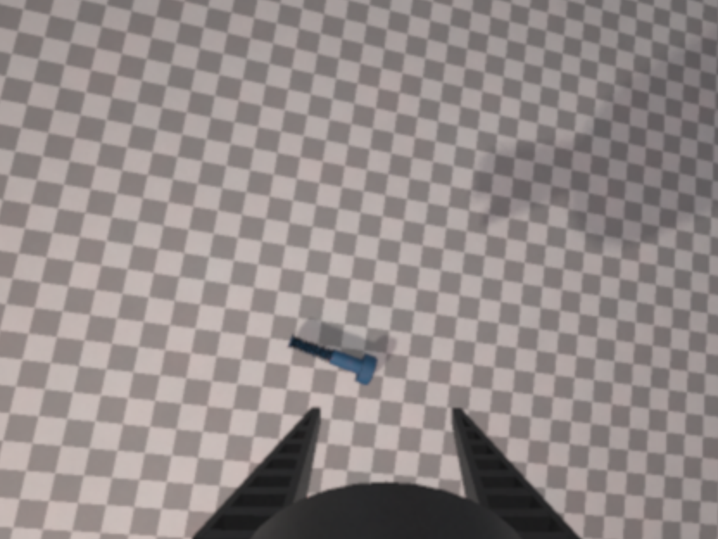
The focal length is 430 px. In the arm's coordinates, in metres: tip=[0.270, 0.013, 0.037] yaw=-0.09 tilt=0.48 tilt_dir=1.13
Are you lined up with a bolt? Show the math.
Bolt: pixel (339, 358)
Spot straight below the gripper: (358, 380)
Error right in the picture ≈ -0.009 m
Error up in the picture ≈ 0.011 m
Picture right, in the arm's axes = (cos(yaw), sin(yaw)) = (cos(-0.09), sin(-0.09)) = (0.996, -0.090)
Picture up, in the arm's axes = (-sin(yaw), cos(yaw)) = (0.090, 0.996)
Move = error right · picture right + error up · picture up = -0.009 · (0.996, -0.090) + 0.011 · (0.090, 0.996) = (-0.008, 0.012) m
Goal = tip + move = (0.270, 0.013) + (-0.008, 0.012) = (0.262, 0.025) m
Length of the move = √((-0.008)² + 0.012²) = 0.014 m
Lined up (within 0.02 m)? 0.014 < 0.02, so yes
